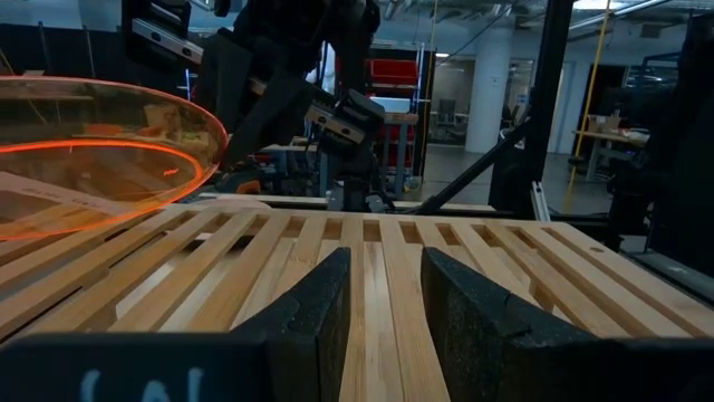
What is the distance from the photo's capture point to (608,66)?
462.2 centimetres

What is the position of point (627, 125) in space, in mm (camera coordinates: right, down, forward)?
(3015, -895, 4021)

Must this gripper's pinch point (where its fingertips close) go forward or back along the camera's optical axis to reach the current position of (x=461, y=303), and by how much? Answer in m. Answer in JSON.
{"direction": "back", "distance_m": 0.033}

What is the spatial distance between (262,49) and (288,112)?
0.046m

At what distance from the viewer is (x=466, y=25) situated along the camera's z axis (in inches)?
194.38

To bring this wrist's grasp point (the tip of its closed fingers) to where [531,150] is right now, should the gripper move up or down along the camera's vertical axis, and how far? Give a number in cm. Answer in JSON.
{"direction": "up", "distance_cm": 13.4}

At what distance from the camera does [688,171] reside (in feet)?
2.485

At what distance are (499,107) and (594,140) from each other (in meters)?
1.298

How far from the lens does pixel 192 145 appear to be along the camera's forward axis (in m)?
0.186

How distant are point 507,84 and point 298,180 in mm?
3500

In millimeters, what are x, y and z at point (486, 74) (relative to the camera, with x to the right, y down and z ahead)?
(1780, -1827, 5022)

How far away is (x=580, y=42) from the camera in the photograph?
455.0 cm

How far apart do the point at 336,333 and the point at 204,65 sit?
23.5cm

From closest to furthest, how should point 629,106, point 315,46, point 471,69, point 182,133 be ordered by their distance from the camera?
point 182,133, point 315,46, point 629,106, point 471,69

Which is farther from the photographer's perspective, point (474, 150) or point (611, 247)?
point (474, 150)

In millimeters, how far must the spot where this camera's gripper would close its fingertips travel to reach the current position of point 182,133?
135

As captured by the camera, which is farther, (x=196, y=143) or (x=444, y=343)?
(x=196, y=143)

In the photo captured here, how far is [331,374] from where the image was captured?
0.072 metres

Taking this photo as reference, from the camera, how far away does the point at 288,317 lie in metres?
0.064

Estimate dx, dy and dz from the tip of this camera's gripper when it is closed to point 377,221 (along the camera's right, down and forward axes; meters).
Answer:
(0.004, -0.006, 0.181)

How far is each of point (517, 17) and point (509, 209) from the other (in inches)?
200.43

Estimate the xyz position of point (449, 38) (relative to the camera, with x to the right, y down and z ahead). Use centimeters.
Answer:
(124.4, -231.4, 499.5)

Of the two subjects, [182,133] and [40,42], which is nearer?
[182,133]

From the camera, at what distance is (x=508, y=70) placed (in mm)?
5008

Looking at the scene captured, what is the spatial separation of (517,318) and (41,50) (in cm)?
591.8

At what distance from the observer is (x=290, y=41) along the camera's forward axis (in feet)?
0.838

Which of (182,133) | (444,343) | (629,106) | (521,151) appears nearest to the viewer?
(444,343)
